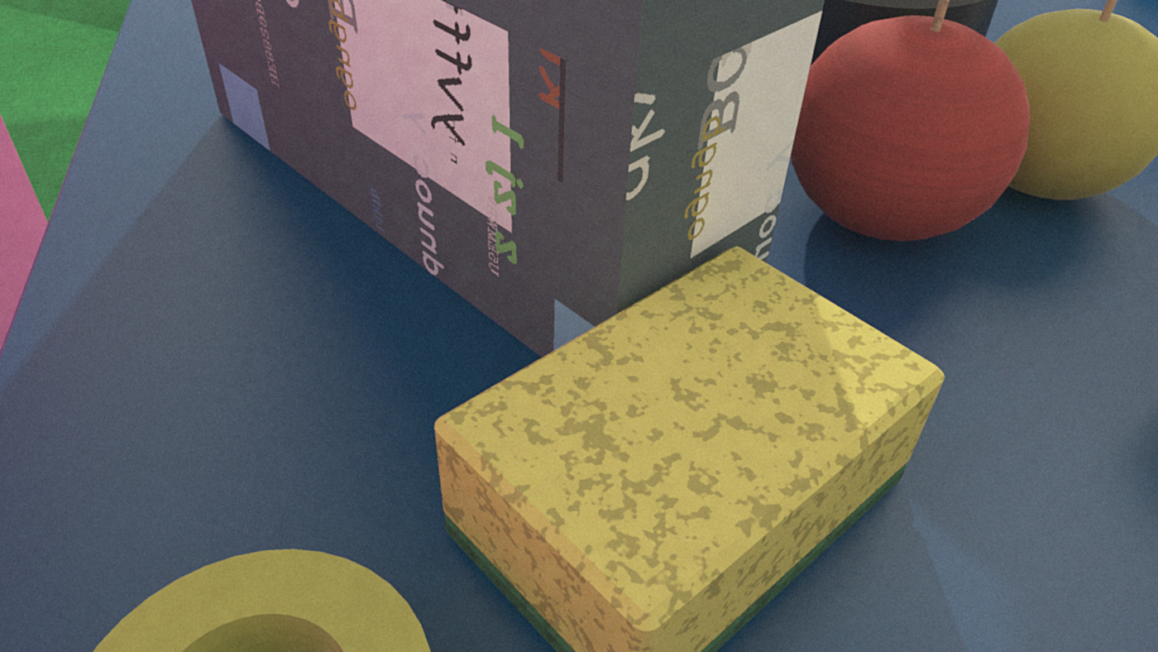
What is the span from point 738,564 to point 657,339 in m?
0.052

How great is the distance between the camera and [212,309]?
0.238 m

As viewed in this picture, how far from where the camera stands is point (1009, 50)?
27.1 centimetres

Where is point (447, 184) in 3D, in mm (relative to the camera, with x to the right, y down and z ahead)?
(-33, -35, 223)

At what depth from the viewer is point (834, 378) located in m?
0.177

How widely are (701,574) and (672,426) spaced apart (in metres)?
0.031

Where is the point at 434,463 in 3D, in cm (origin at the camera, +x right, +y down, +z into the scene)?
(-3.3, 3.1, 20.1)

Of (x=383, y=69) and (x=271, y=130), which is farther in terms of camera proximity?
(x=271, y=130)

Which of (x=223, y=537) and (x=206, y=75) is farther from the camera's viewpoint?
(x=206, y=75)

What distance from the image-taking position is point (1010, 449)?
0.211m

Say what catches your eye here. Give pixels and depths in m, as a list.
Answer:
- sponge (681, 458): 0.160 m

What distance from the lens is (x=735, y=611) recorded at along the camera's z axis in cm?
16.3

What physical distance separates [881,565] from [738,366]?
0.052 m

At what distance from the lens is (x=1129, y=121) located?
0.836 feet

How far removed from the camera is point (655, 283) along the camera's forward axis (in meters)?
0.200

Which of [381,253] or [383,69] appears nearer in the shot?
[383,69]

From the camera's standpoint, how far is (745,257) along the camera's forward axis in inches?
8.08

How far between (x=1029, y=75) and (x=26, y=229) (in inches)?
20.76
